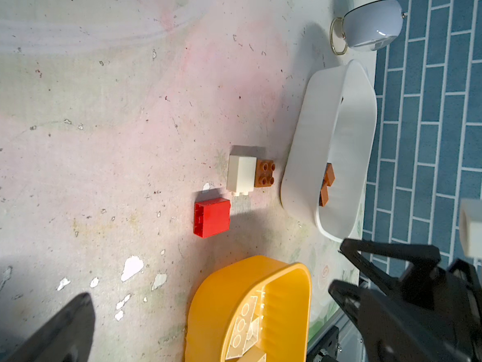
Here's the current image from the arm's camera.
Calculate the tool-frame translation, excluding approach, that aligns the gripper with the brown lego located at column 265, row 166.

5.1 cm to the right, then 8.7 cm down.

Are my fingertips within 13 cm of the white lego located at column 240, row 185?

No.

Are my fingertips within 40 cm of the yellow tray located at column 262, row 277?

Yes.

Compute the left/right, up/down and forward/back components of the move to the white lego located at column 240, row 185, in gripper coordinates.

1.9 cm to the right, then 9.3 cm down, then 19.9 cm forward.

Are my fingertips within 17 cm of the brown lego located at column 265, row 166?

No.

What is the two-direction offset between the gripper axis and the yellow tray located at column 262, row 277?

4.0 cm to the right, then 15.6 cm down.

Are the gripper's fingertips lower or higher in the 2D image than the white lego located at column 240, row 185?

Lower.

